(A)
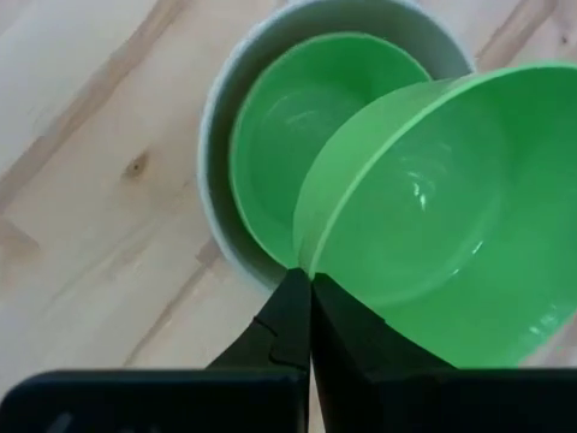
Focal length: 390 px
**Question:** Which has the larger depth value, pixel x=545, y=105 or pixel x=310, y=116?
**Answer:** pixel x=310, y=116

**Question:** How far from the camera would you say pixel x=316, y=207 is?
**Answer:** 11.3 cm

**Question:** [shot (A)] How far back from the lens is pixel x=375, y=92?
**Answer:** 22.3 cm

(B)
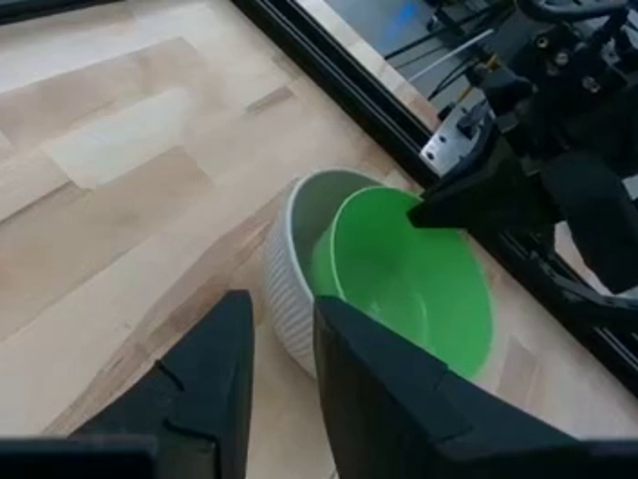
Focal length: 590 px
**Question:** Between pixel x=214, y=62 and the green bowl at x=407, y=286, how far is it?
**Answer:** 26.8 cm

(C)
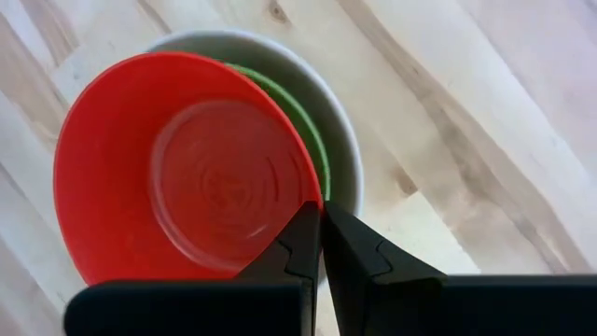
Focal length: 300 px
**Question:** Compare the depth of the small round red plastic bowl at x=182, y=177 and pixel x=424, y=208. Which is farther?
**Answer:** pixel x=424, y=208

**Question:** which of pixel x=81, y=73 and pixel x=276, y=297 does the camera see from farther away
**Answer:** pixel x=81, y=73

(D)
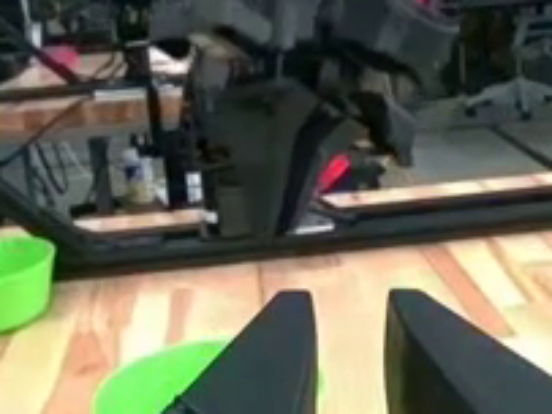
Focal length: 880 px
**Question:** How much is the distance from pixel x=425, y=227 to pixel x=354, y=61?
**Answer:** 33.5 cm

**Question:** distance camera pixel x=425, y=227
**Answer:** 79.1 cm

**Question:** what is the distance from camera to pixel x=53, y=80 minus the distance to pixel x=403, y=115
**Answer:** 144.3 cm

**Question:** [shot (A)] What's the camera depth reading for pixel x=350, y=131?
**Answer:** 12.3 cm

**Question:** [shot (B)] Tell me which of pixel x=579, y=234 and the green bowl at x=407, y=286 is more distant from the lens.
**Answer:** the green bowl at x=407, y=286

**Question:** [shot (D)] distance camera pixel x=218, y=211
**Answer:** 78.4 cm

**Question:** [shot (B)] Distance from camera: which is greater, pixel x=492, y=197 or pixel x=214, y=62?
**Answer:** pixel x=214, y=62

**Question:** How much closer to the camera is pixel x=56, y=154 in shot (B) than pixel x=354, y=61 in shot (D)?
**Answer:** 13.9 cm

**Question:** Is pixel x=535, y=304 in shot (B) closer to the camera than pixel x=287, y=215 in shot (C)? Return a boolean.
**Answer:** false

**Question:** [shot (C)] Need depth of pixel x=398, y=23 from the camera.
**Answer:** 19.5 cm

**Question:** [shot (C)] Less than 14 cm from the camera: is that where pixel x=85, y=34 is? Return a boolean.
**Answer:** false

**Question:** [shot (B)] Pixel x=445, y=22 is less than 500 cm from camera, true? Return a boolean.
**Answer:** true

